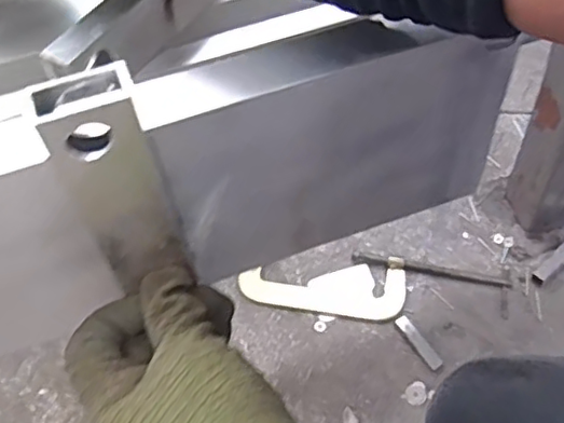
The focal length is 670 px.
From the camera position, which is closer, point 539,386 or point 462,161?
point 462,161

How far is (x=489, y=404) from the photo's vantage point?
58.2cm

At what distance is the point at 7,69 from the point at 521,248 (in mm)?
795

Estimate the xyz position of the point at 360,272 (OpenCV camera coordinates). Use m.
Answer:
(0.115, 0.089, 0.972)

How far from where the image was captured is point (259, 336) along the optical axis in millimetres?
943

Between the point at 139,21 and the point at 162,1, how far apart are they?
0.72 inches

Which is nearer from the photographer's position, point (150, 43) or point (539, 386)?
point (150, 43)

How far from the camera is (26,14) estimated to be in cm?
45.3

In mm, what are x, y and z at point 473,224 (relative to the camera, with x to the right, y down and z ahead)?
(295, 21, 1021)

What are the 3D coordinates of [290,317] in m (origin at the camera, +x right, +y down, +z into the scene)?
(0.012, 0.152, 0.959)

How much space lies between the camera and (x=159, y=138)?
1.019 ft

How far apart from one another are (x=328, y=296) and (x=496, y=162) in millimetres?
366

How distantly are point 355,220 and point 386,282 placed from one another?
0.56 m

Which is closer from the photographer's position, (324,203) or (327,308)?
(324,203)

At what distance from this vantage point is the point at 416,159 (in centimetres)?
39.8

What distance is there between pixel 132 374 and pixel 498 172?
0.87 m

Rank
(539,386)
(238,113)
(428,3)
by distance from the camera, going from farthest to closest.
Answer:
(539,386)
(238,113)
(428,3)

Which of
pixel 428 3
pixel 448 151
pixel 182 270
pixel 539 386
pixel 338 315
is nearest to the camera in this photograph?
pixel 428 3

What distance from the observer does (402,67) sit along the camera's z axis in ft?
1.08

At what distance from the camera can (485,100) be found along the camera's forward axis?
1.223 ft

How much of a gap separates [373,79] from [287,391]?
636mm

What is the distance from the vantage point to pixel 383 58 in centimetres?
32.0

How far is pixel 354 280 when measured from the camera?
97.1cm
